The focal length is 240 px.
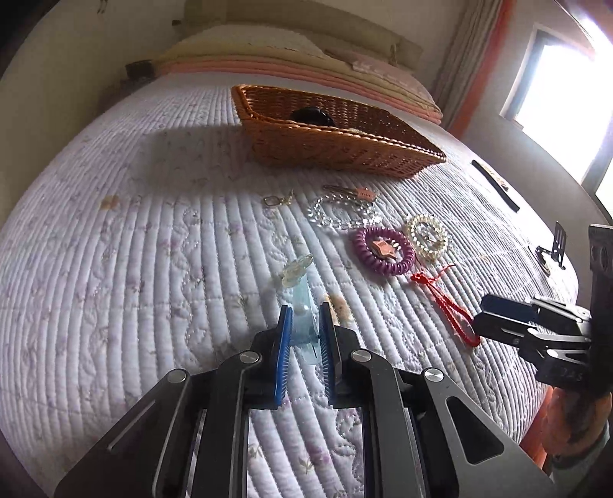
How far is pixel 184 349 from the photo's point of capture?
10.5 centimetres

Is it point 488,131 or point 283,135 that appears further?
point 488,131

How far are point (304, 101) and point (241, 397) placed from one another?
0.38 metres

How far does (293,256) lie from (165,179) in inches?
5.78

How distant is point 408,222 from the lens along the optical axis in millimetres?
236

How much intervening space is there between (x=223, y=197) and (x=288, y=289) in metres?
0.10

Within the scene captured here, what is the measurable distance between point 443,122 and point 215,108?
2.23 m

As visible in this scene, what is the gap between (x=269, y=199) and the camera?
20.5 centimetres

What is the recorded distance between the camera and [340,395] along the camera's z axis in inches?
2.68

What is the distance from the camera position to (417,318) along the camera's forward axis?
158 millimetres

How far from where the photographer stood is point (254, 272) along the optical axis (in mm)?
150

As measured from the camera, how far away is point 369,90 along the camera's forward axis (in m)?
1.05

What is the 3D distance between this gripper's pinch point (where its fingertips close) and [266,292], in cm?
2.9

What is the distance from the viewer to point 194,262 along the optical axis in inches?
5.61

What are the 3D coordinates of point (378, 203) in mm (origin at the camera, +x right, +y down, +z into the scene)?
(79, -56, 248)

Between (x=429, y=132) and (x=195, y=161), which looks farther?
(x=429, y=132)

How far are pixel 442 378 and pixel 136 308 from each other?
0.506ft

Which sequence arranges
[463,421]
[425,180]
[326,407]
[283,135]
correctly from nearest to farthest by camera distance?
[463,421], [326,407], [283,135], [425,180]

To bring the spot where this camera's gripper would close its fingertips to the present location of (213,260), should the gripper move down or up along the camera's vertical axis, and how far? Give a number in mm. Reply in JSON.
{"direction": "up", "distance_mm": 31}

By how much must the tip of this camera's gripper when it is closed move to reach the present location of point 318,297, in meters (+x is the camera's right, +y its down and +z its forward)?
(0.008, -0.007, 0.020)

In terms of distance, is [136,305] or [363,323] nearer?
[136,305]

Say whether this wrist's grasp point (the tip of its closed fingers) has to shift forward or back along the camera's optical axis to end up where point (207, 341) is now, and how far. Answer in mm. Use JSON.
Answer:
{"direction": "back", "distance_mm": 18}

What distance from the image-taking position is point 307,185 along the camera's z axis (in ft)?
0.77

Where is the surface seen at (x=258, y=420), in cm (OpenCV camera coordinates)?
(-2.3, 8.1, 9.3)

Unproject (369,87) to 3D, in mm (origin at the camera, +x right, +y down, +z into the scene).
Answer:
(353, -931, 1043)

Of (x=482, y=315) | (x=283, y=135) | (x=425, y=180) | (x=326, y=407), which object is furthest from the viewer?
(x=425, y=180)

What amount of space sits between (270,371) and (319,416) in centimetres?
5.2
